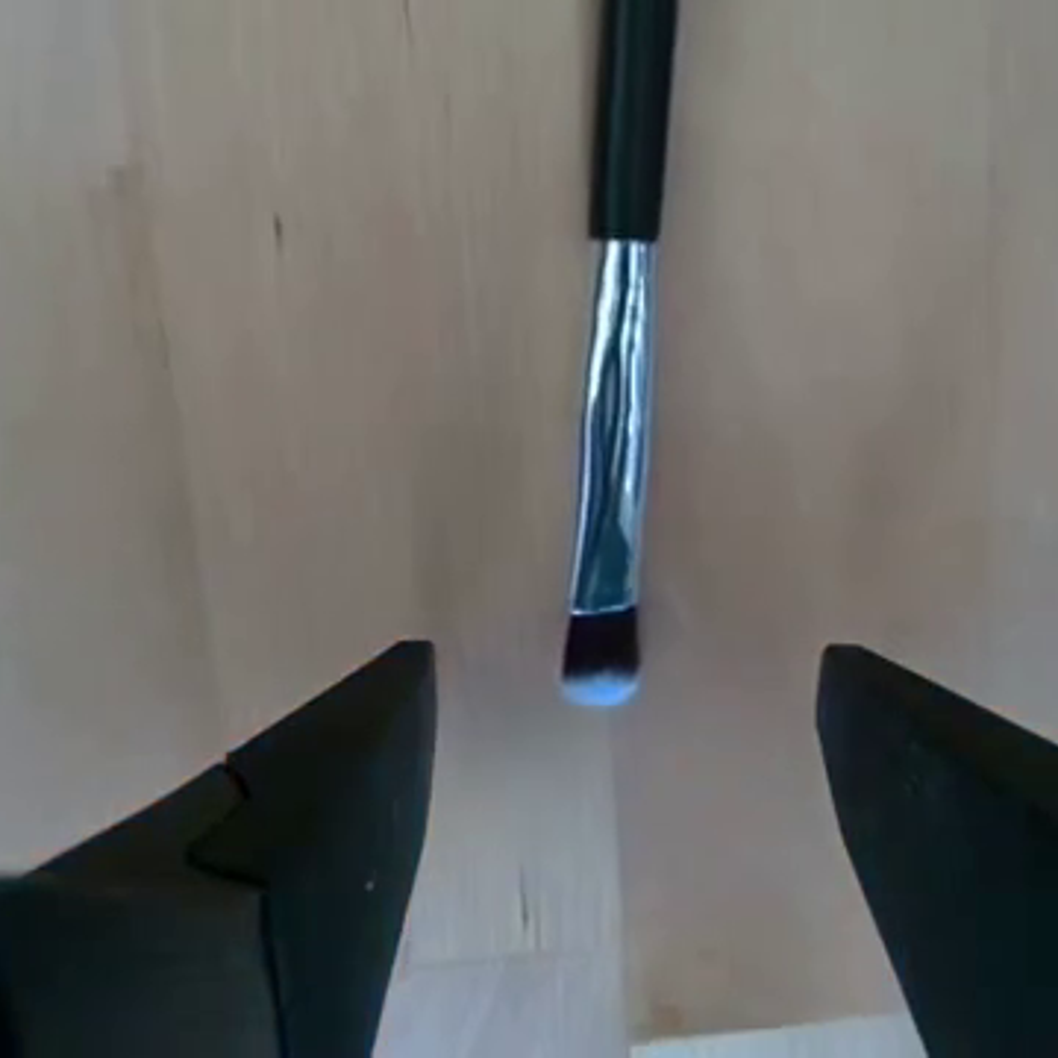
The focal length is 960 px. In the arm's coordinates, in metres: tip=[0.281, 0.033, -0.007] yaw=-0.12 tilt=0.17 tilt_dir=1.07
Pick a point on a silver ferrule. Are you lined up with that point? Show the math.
Silver ferrule: pixel (621, 371)
Where the gripper would land: (634, 671)
Offset right in the picture ≈ -0.002 m
Offset up in the picture ≈ 0.035 m
Picture right, in the arm's axes = (cos(yaw), sin(yaw)) = (cos(-0.12), sin(-0.12)) = (0.993, -0.120)
Picture up, in the arm's axes = (-sin(yaw), cos(yaw)) = (0.120, 0.993)
Move = offset right × picture right + offset up × picture up = -0.002 × (0.993, -0.120) + 0.035 × (0.120, 0.993) = (0.002, 0.035) m
Target = tip + move = (0.281, 0.033) + (0.002, 0.035) = (0.283, 0.068) m
Distance to move = √(0.002² + 0.035²) = 0.035 m
Lined up (within 0.02 m)? 0.035 ≥ 0.02, so no
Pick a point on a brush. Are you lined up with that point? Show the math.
Brush: pixel (601, 445)
Where the gripper would land: (634, 671)
Offset right in the picture ≈ -0.004 m
Offset up in the picture ≈ 0.027 m
Picture right, in the arm's axes = (cos(yaw), sin(yaw)) = (cos(-0.12), sin(-0.12)) = (0.993, -0.120)
Picture up, in the arm's axes = (-sin(yaw), cos(yaw)) = (0.120, 0.993)
Move = offset right × picture right + offset up × picture up = -0.004 × (0.993, -0.120) + 0.027 × (0.120, 0.993) = (-0.001, 0.027) m
Target = tip + move = (0.281, 0.033) + (-0.001, 0.027) = (0.280, 0.060) m
Distance to move = √((-0.001)² + 0.027²) = 0.027 m
Lined up (within 0.02 m)? 0.027 ≥ 0.02, so no
